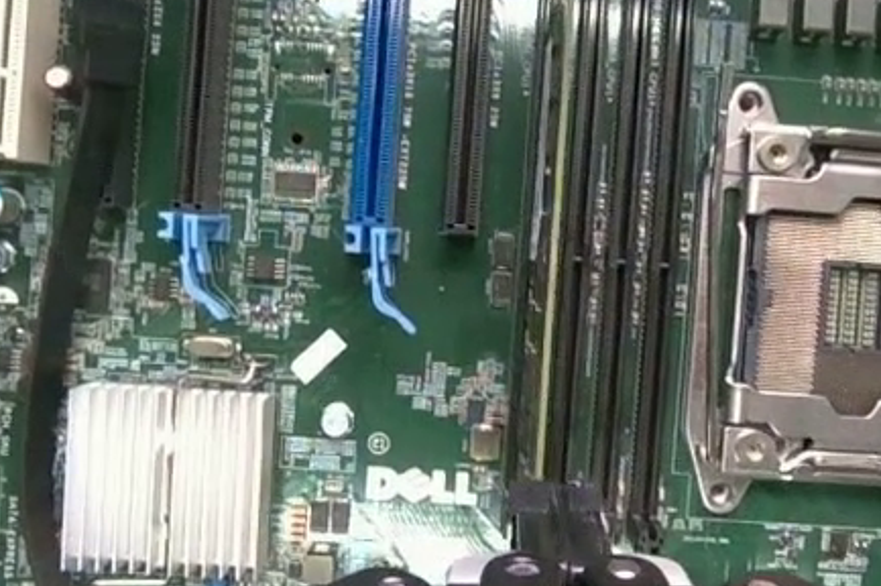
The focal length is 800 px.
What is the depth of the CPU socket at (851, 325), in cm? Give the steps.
Real span ≈ 8.3 cm
Edges: (843, 482), (861, 132)
Span in the image = √((861 − 843)² + (482 − 132)²) = 350 px
Distance = focal length × real span ÷ span in the image = 800 × 8.3 ÷ 350 = 19.0 cm
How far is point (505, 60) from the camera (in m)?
0.191
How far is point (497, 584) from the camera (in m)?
0.102
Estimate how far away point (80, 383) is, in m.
0.189
